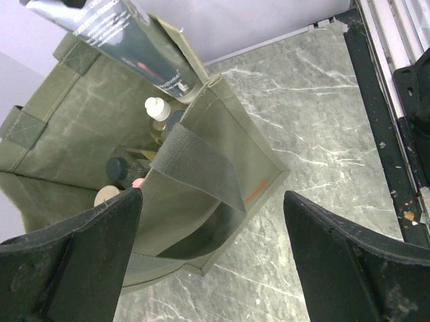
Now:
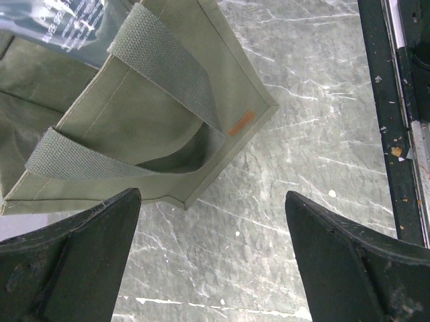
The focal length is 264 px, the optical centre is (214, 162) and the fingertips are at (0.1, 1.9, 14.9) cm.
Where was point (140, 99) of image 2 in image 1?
[172, 194]
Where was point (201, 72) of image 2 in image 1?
[228, 165]
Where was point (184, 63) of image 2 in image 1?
[215, 163]
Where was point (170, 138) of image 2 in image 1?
[195, 217]
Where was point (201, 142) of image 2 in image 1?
[223, 218]
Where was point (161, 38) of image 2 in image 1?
[198, 149]
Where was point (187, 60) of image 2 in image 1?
[218, 159]
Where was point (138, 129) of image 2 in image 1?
[167, 218]
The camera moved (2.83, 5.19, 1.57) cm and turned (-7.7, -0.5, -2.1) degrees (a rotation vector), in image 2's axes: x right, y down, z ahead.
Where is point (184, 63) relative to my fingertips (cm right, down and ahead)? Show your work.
In image 1: (215, 163)
Lens distortion: small
With the camera's turn undone = (215, 163) rotated by (7.7, 0.5, 2.1) degrees = (218, 127)
Shift in y = 127 - 63 = 64 px
Pixels from centre = 127 - 162 = -35 px
Depth = (focal length * move down - pixels from centre * move ahead) / shift = (264 * 5.19 - (-35) * 1.57) / 64 = (1370.16 - (-54.95)) / 64 = 1425.11 / 64 = 22.3 cm
Right of the camera = (x - centre x) * depth / focal length = (184 - 214) * 22.3 / 264 = -2.5 cm
Down from the camera = (y - centre y) * depth / focal length = (63 - 162) * 22.3 / 264 = -8.4 cm
Offset = (right, down, depth) - fingertips = (-2.5, -8.4, 22.3) - (0.1, 1.9, 14.9) = (-2.6, -10.3, 7.4) cm
Is that point where the fingertips would close? no
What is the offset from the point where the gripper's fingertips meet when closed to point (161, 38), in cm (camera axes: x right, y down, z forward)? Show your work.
In image 1: (198, 149)
Lens distortion: small
With the camera's turn undone = (198, 149) rotated by (7.7, 0.5, 2.1) degrees = (201, 112)
Shift in y = 112 - 38 = 74 px
Pixels from centre = 112 - 162 = -50 px
Depth = (focal length * move down - pixels from centre * move ahead) / shift = (264 * 5.19 - (-50) * 1.57) / 74 = (1370.16 - (-78.5)) / 74 = 1448.66 / 74 = 19.6 cm
Right of the camera = (x - centre x) * depth / focal length = (161 - 214) * 19.6 / 264 = -3.9 cm
Down from the camera = (y - centre y) * depth / focal length = (38 - 162) * 19.6 / 264 = -9.2 cm
Offset = (right, down, depth) - fingertips = (-3.9, -9.2, 19.6) - (0.1, 1.9, 14.9) = (-4.0, -11.1, 4.7) cm
Is that point where the fingertips would close? no
